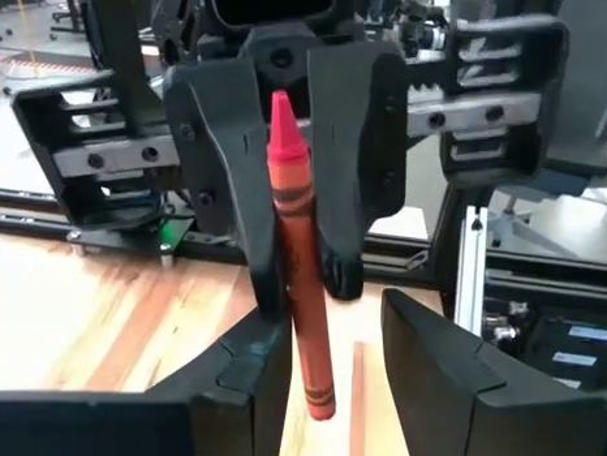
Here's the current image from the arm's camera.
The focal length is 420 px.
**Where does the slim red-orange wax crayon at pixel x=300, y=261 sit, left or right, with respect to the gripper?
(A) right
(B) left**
B

